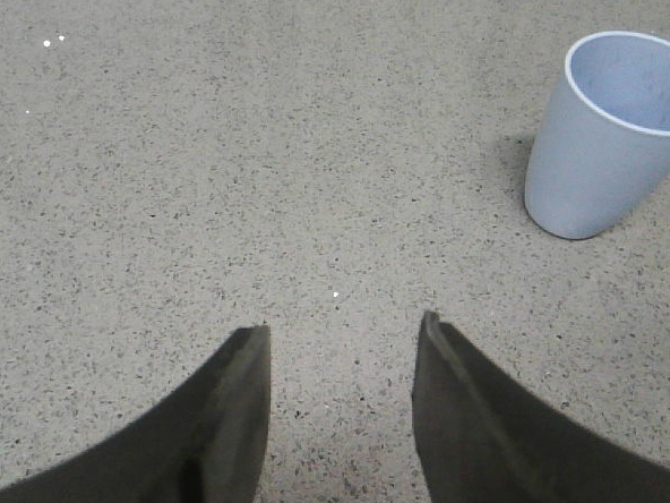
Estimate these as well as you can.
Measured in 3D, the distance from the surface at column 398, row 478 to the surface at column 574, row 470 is 214 millimetres.
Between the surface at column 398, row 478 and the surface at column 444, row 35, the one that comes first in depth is the surface at column 398, row 478.
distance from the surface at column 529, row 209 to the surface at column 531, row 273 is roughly 43 millimetres
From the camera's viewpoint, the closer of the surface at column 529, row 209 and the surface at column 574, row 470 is the surface at column 574, row 470.
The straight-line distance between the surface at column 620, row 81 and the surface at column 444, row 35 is 183 millimetres.
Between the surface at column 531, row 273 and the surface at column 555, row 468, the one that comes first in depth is the surface at column 555, row 468.
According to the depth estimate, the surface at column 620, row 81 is 304 millimetres from the camera.
